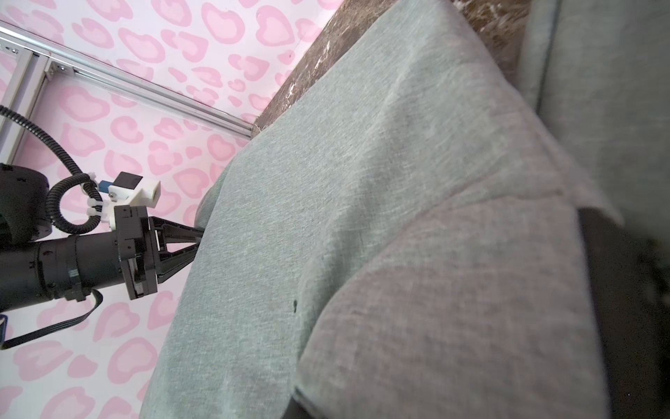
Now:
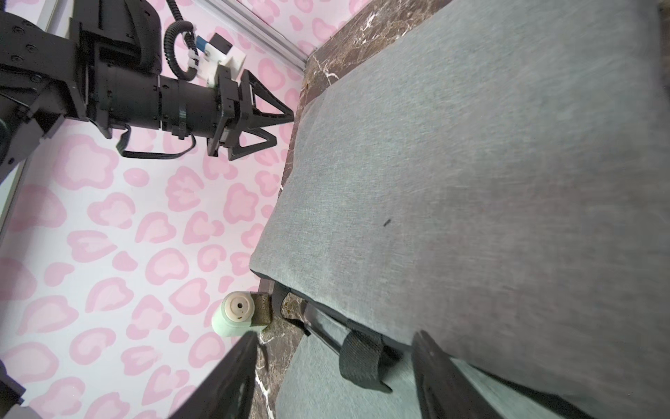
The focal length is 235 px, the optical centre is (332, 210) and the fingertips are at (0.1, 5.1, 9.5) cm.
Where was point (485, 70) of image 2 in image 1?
[367, 119]
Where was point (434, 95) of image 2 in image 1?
[333, 156]
